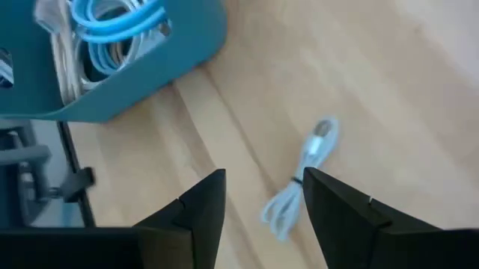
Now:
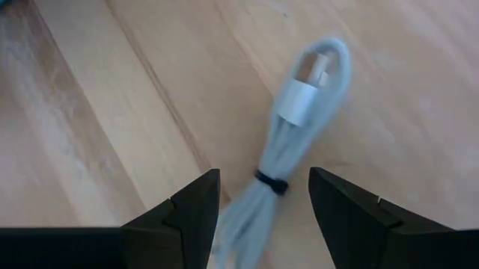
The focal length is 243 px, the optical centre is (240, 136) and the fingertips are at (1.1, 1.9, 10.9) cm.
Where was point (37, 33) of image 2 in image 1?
[175, 101]
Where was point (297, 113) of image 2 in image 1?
[313, 149]
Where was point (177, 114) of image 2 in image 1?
[249, 144]
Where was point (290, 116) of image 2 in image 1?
[309, 150]
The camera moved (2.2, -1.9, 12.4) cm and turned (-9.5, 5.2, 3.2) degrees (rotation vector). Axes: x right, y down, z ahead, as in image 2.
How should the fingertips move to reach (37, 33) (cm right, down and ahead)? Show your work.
Match in image 1: (175, 101)
Lens distortion: small
Corrected for the turn = (175, 101) rotated by (9.5, -5.2, -3.2) degrees = (144, 61)
Disparity in x = 144 - 37 = 107 px
Pixels from centre = 144 - 240 = -96 px
Depth = (focal length * move right - pixels from centre * move ahead) / disparity = (243 * 2.2 - (-96) * 12.4) / 107 = (534.6 - (-1190.4)) / 107 = 1725 / 107 = 16.1 cm
Right of the camera ≈ -13.7 cm
Down from the camera ≈ -6.9 cm
Offset = (right, down, depth) - fingertips = (-13.7, -6.9, 16.1) - (1.1, 1.9, 10.9) = (-14.8, -8.8, 5.2) cm
Between the fingers? no
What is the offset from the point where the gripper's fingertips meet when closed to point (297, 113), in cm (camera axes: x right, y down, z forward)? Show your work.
Match in image 1: (313, 149)
Lens distortion: small
Corrected for the turn = (313, 149) rotated by (9.5, -5.2, -3.2) degrees = (289, 105)
Disparity in x = 289 - 297 = -8 px, too small to triangulate
Depth ≈ 10.9 cm
Right of the camera = (x - centre x) * depth / focal length = (297 - 240) * 10.9 / 243 = 2.6 cm
Down from the camera = (y - centre y) * depth / focal length = (113 - 136) * 10.9 / 243 = -1.0 cm
Offset = (right, down, depth) - fingertips = (2.6, -1.0, 10.9) - (1.1, 1.9, 10.9) = (1.5, -2.9, 0.0) cm
Between the fingers? no
